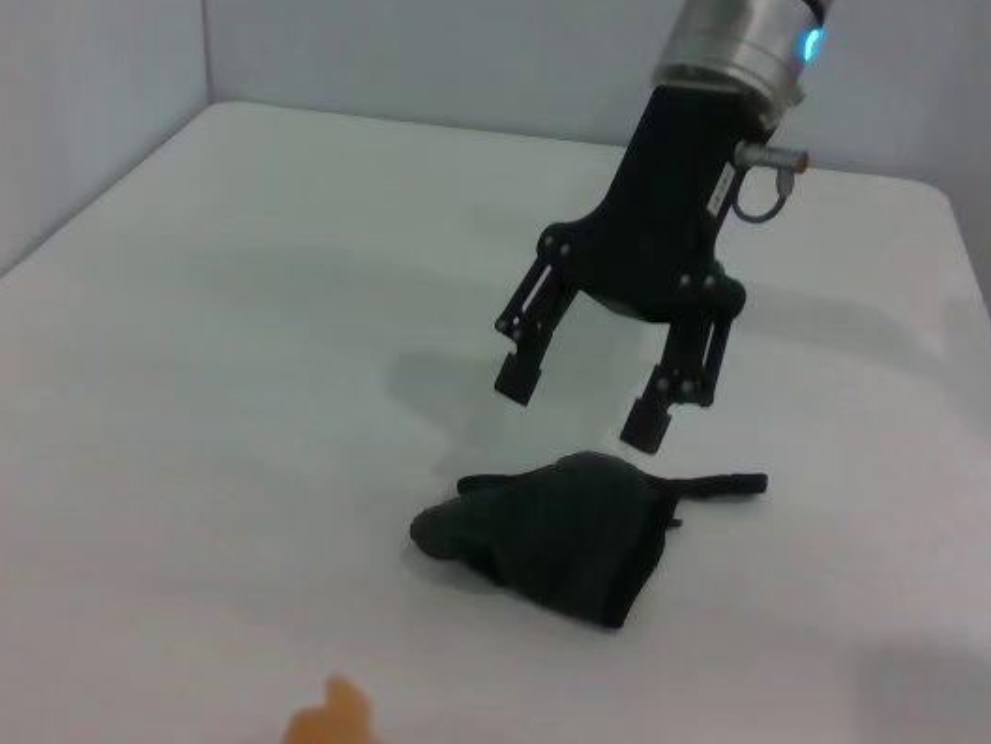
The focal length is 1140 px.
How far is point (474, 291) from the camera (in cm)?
73.3
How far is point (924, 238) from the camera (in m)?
0.82
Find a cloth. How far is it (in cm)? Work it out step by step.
Location: (568, 533)
Edges: (574, 617), (595, 453)
Apparent size = √((595 - 574)² + (617 - 453)²) = 165 px
True size ≈ 7.8 cm
Distance from the camera = focal length · true size / apparent size = 1140 · 7.8 / 165 = 53.9 cm
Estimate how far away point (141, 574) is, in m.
0.50
